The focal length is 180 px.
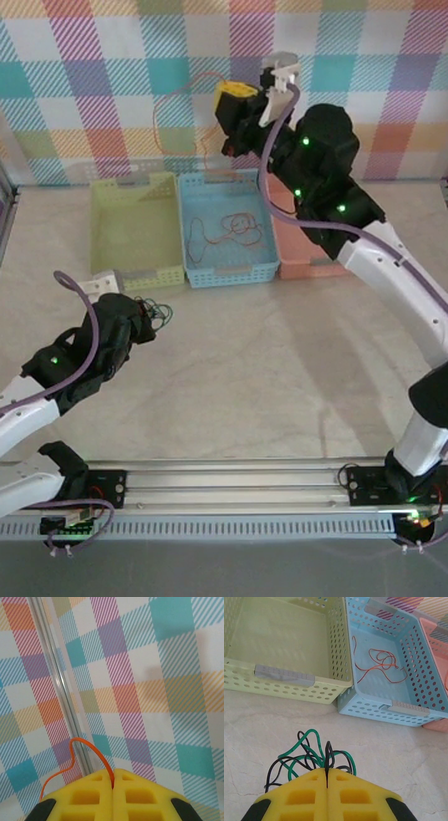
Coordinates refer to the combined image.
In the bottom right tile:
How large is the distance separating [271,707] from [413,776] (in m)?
0.288

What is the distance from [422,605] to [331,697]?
409 millimetres

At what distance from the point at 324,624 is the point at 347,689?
23.2cm

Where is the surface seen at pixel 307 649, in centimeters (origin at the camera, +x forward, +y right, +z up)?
(38.5, -6.0, 12.7)

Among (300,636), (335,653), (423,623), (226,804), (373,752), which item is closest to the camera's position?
(226,804)

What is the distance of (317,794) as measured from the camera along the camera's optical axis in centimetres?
6.7

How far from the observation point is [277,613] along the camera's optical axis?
1.315ft

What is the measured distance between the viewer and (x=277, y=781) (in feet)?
0.823

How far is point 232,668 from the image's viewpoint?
22.4 cm

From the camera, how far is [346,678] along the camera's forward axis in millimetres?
302

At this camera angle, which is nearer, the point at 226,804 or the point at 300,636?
the point at 226,804

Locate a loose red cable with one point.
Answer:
[382,667]

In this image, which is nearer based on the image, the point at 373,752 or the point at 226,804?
the point at 226,804

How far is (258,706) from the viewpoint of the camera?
28.9cm

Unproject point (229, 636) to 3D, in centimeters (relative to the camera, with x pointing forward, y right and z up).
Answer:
(30.8, -18.6, 12.7)

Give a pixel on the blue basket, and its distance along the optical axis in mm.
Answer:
[408,708], 300 mm

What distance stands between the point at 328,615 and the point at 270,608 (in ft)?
0.446

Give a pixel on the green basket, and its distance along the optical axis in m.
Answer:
(284, 676), 0.236 m

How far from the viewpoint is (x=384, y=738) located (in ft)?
1.185

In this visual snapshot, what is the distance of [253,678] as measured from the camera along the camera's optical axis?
255 millimetres
